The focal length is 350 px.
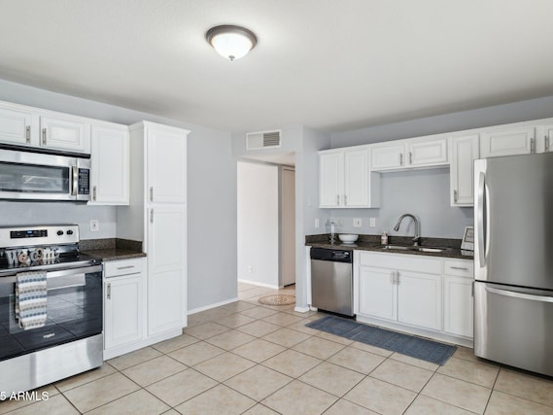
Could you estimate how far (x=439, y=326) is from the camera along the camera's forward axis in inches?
137

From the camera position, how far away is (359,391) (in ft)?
8.44

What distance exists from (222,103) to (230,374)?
2.61 meters

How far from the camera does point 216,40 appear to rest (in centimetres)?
222

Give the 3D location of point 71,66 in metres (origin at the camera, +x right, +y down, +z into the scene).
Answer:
(-1.63, -1.12, 2.81)

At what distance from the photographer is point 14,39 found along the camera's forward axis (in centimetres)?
239

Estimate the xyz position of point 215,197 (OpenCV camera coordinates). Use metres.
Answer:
(-0.84, -0.13, 4.82)

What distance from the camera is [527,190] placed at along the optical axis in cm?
271

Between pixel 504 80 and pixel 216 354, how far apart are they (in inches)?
142

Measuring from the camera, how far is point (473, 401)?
94.4 inches

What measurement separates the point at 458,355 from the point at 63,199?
3898 millimetres

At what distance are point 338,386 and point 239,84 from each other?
2.66 meters

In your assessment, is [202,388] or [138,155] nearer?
[202,388]

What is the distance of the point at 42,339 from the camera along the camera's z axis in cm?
273

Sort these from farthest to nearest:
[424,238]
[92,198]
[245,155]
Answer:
[245,155], [424,238], [92,198]

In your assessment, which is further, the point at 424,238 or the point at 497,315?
the point at 424,238

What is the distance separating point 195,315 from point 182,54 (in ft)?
10.4

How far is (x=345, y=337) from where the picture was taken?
3646 millimetres

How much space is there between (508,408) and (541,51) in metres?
2.53

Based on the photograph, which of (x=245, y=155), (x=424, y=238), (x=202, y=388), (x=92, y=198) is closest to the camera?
(x=202, y=388)

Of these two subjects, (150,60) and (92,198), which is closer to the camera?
(150,60)

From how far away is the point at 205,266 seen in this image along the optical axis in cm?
468

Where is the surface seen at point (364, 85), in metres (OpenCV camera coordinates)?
(0.81, -1.12, 3.14)
